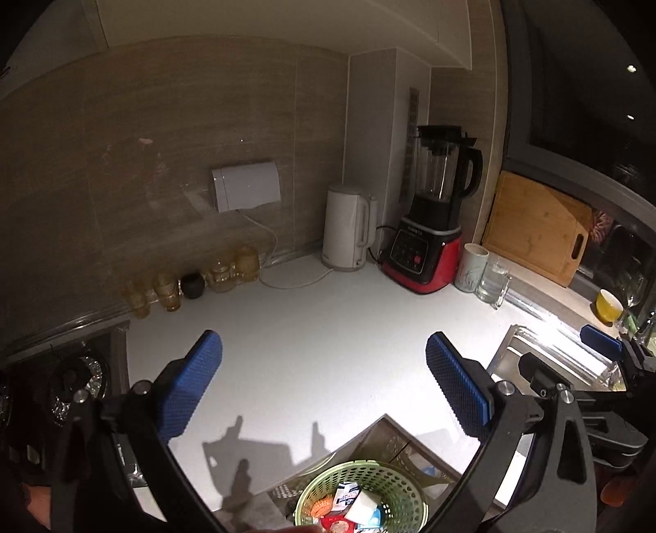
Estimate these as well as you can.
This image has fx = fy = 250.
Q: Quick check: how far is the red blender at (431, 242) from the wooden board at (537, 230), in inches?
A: 17.6
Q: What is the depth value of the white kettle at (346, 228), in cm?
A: 74.2
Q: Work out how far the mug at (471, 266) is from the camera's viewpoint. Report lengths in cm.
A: 67.3
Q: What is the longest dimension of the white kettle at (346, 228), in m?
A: 0.262
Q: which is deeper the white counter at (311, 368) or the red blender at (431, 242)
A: red blender
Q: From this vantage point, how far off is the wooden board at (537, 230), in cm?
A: 63.2
